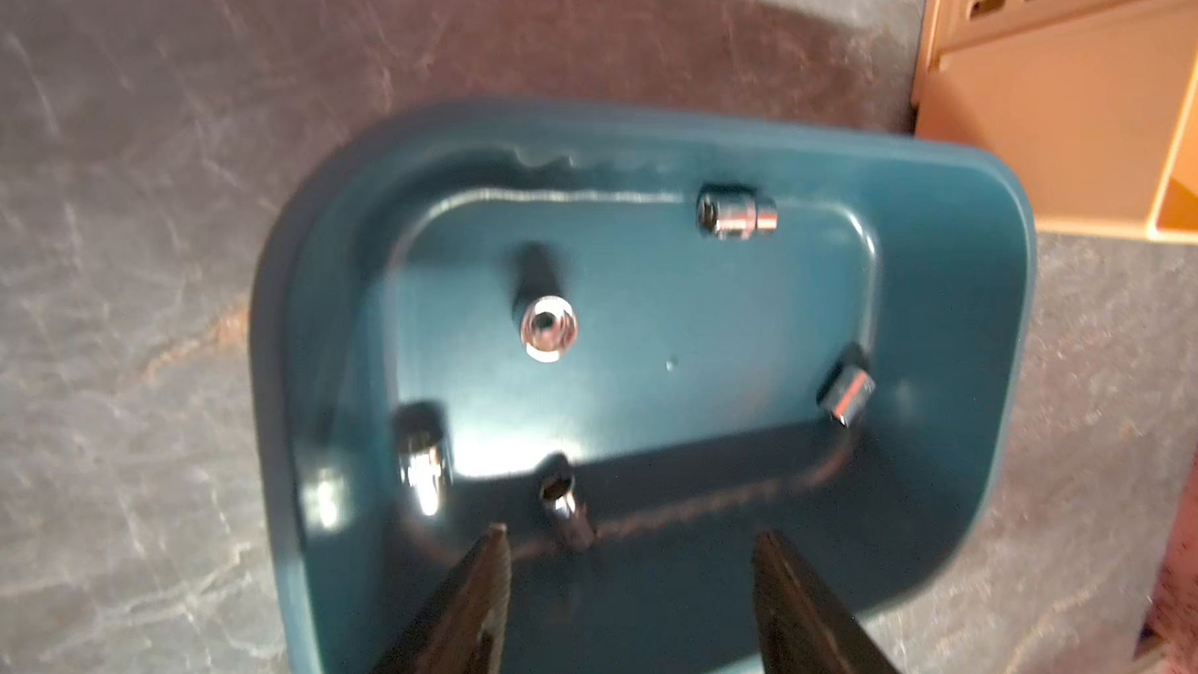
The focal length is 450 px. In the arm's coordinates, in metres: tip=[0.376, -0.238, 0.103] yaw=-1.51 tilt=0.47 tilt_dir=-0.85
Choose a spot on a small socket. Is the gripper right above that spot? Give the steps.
Small socket: pixel (567, 504)
Spot straight below the gripper: (546, 396)
Offset right in the picture ≈ 0.005 m
Offset up in the picture ≈ -0.036 m
Picture right, in the arm's axes = (cos(yaw), sin(yaw)) = (cos(-1.51), sin(-1.51)) = (0.061, -0.998)
Picture up, in the arm's axes = (-sin(yaw), cos(yaw)) = (0.998, 0.061)
Move = offset right × picture right + offset up × picture up = 0.005 × (0.061, -0.998) + (-0.036) × (0.998, 0.061) = (-0.036, -0.007) m
Goal = tip + move = (0.376, -0.238) + (-0.036, -0.007) = (0.340, -0.245) m
Length of the move = √((-0.036)² + (-0.007)²) = 0.037 m
Lined up (within 0.02 m)? 0.037 ≥ 0.02, so no
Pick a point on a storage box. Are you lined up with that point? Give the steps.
Storage box: pixel (997, 331)
Spot straight below the gripper: (546, 396)
Offset right in the picture ≈ 0.171 m
Offset up in the picture ≈ 0.022 m
Picture right, in the arm's axes = (cos(yaw), sin(yaw)) = (cos(-1.51), sin(-1.51)) = (0.061, -0.998)
Picture up, in the arm's axes = (-sin(yaw), cos(yaw)) = (0.998, 0.061)
Move = offset right × picture right + offset up × picture up = 0.171 × (0.061, -0.998) + 0.022 × (0.998, 0.061) = (0.032, -0.169) m
Goal = tip + move = (0.376, -0.238) + (0.032, -0.169) = (0.408, -0.407) m
Length of the move = √(0.032² + (-0.169)²) = 0.172 m
Lined up (within 0.02 m)? 0.172 ≥ 0.02, so no
